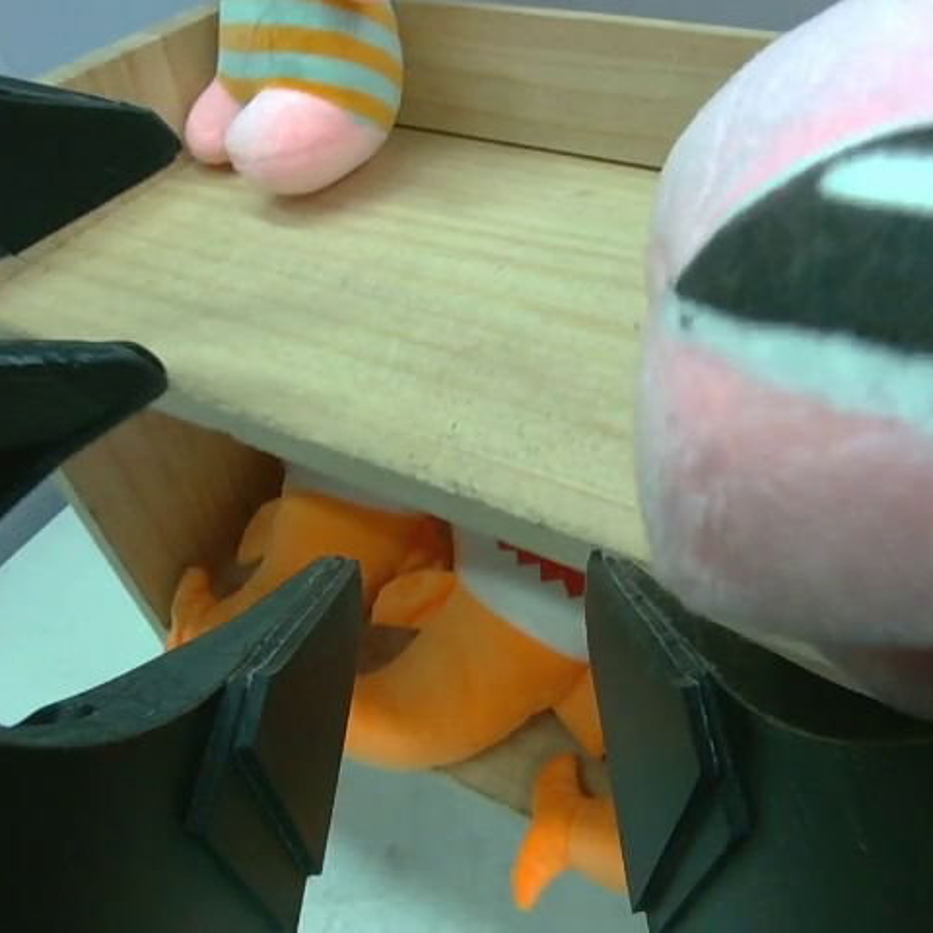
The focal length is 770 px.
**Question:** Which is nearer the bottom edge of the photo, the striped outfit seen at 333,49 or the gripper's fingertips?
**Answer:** The gripper's fingertips are closer to the bottom edge than the striped outfit seen at 333,49.

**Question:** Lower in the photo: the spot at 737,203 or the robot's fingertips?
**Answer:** The robot's fingertips are lower in the photo.

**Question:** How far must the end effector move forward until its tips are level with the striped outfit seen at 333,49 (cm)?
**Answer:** 21.4 cm in the pointing direction.

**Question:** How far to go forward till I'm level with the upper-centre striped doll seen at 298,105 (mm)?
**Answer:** Roughly 198 mm ahead of the tips.

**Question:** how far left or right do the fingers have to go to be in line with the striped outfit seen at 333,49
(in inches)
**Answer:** About 1.9 in to the left.

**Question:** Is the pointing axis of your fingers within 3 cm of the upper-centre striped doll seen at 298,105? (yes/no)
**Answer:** No

